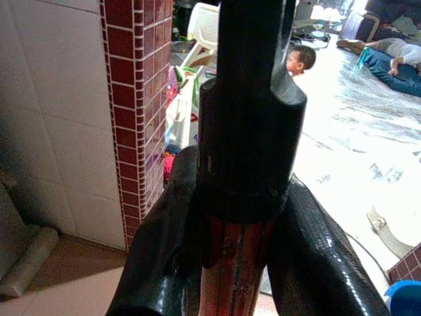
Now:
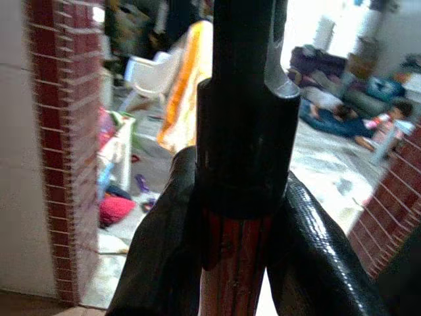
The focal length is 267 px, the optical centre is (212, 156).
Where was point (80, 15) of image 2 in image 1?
out of view
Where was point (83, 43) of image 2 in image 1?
out of view
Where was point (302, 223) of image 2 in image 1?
on the gripper
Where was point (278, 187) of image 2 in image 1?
on the gripper
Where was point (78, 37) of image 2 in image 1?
out of view
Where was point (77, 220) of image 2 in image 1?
[146, 181]
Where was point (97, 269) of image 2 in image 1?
hidden
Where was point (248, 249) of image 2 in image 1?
on the gripper
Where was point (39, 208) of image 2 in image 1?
[110, 168]
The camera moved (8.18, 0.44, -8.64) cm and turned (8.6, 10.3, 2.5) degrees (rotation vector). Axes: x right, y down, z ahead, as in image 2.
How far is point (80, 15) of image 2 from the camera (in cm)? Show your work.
In image 1: out of view, so can't triangulate
Estimated depth ~ 53.5 cm
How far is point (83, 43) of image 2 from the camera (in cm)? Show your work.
In image 1: out of view, so can't triangulate
Estimated depth ~ 56.9 cm
